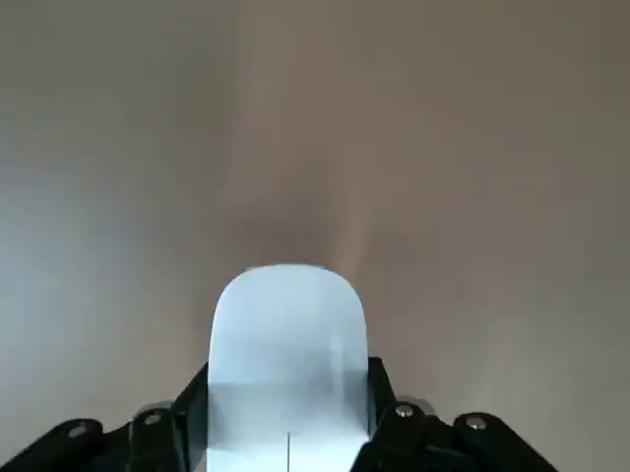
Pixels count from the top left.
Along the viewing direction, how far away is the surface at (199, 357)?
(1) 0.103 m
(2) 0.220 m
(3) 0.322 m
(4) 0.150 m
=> 2
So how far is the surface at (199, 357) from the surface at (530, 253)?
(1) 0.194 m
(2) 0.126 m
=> 1
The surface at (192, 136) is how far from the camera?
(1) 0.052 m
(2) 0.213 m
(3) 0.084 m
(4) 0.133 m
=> 2
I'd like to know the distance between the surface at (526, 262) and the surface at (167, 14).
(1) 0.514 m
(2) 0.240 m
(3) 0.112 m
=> 2
